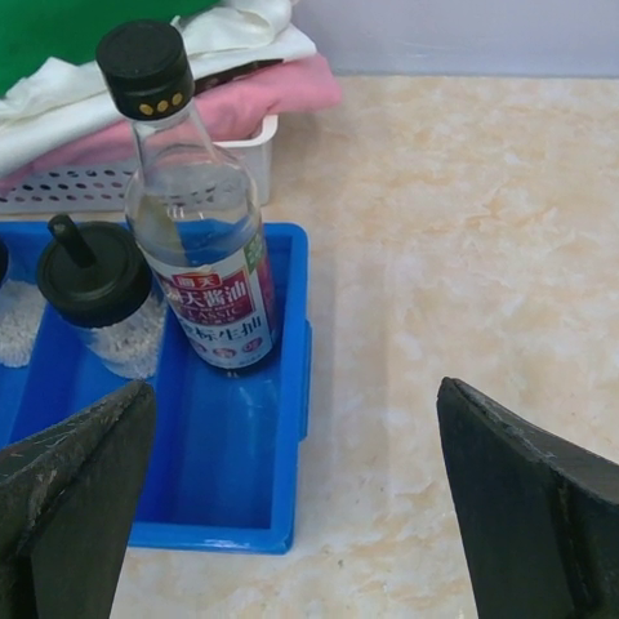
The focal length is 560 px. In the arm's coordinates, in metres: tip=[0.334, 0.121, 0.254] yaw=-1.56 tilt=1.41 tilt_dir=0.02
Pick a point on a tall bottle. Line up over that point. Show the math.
Tall bottle: pixel (197, 234)
Going straight down, the gripper lands at: (323, 538)
Offset right in the picture ≈ -0.051 m
Offset up in the picture ≈ 0.104 m
Picture right, in the arm's axes = (cos(yaw), sin(yaw)) = (cos(-1.56), sin(-1.56)) = (0.011, -1.000)
Picture up, in the arm's axes = (-sin(yaw), cos(yaw)) = (1.000, 0.011)
Move = offset right × picture right + offset up × picture up = -0.051 × (0.011, -1.000) + 0.104 × (1.000, 0.011) = (0.103, 0.052) m
Goal = tip + move = (0.334, 0.121) + (0.103, 0.052) = (0.437, 0.173) m
Distance to move = √(0.103² + 0.052²) = 0.115 m
Lined up before the move (within 0.02 m)? 0.115 ≥ 0.02, so no
